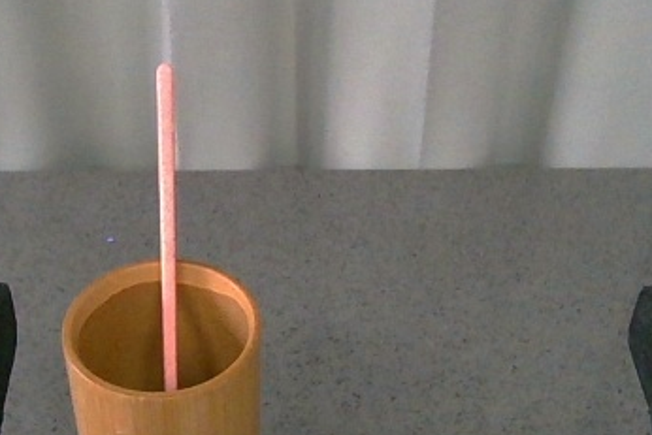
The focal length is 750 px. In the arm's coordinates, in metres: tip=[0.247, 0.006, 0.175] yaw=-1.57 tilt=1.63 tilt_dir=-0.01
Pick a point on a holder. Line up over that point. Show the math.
Holder: at (164, 420)
Going straight down, the gripper lands: below the image
Gap right in the image ≈ -0.043 m
Gap up in the image ≈ 0.126 m
Image right, in the arm's axes = (cos(yaw), sin(yaw)) = (cos(-1.57), sin(-1.57)) = (0.001, -1.000)
Image up, in the arm's axes = (-sin(yaw), cos(yaw)) = (1.000, 0.001)
Move = gap right × image right + gap up × image up = -0.043 × (0.001, -1.000) + 0.126 × (1.000, 0.001) = (0.126, 0.043) m
New position = tip + move = (0.247, 0.006) + (0.126, 0.043) = (0.373, 0.049) m
Length of the move = √(0.126² + 0.043²) = 0.133 m
Lined up before moving (within 0.02 m)? 0.133 ≥ 0.02, so no
